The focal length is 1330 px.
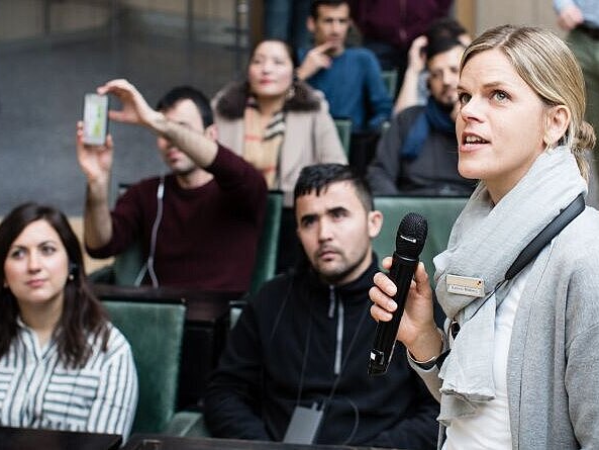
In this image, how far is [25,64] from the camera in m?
8.42

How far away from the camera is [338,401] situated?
10.7ft

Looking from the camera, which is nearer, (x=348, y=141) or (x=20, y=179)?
(x=348, y=141)

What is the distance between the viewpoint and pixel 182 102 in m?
4.61

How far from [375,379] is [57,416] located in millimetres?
801

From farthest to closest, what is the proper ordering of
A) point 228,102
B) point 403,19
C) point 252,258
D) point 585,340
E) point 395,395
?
point 403,19
point 228,102
point 252,258
point 395,395
point 585,340

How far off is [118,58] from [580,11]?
3819mm

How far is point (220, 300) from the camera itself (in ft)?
13.1

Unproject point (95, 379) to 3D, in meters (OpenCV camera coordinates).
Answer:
(-0.51, 0.39, 3.31)

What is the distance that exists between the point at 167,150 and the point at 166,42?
14.0 ft

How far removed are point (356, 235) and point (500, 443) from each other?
5.88 ft

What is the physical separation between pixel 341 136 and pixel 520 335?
4.18 metres

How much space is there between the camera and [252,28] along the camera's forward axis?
8.64 meters

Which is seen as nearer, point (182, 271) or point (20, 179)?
point (182, 271)

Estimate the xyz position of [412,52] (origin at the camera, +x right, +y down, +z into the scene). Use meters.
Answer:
(0.58, -0.89, 6.86)

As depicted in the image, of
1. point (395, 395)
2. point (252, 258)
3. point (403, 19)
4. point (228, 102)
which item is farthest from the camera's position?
point (403, 19)

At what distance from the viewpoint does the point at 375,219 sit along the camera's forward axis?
3.58 meters

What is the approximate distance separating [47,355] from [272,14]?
191 inches

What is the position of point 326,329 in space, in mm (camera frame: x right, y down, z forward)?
(68, 261, 3337)

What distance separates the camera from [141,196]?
4609 mm

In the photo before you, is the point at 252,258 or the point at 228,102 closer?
the point at 252,258

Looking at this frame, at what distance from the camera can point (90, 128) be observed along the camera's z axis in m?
4.26

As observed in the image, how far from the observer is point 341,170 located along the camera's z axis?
11.9 feet
